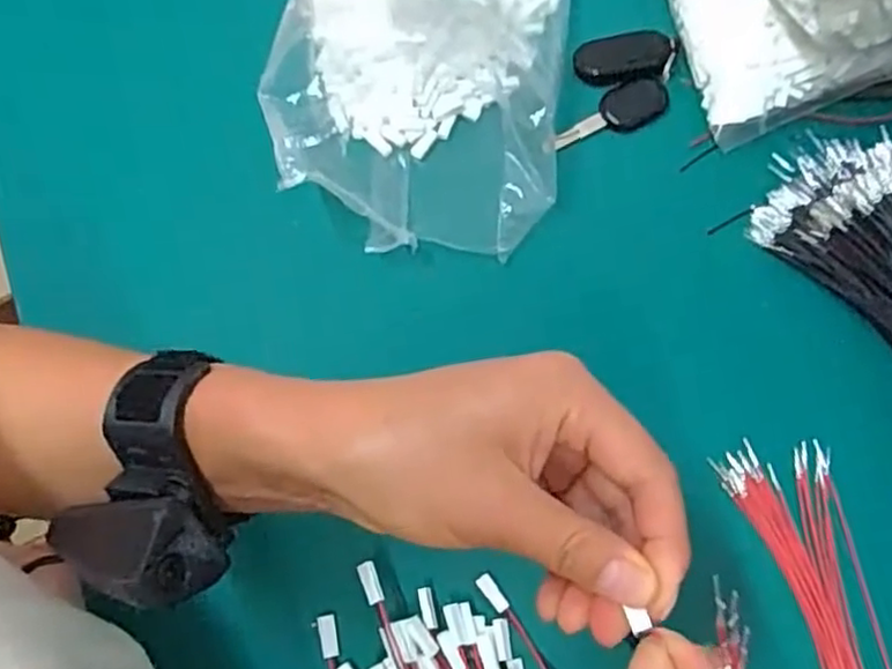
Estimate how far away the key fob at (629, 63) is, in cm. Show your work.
Edge pixels: (572, 68), (675, 48)
Physical span: about 6.2 cm
Span in the image = sqrt((675 - 572)^2 + (68 - 48)^2) = 105 px
Focal length: about 760 px
Depth = focal length * physical span / span in the image = 760 * 6.2 / 105 = 44.9 cm
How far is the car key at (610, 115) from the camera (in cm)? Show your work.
Edge pixels: (556, 136), (669, 105)
Physical span: about 7.0 cm
Span in the image = sqrt((669 - 556)^2 + (136 - 105)^2) = 117 px
Depth = focal length * physical span / span in the image = 760 * 7.0 / 117 = 45.5 cm
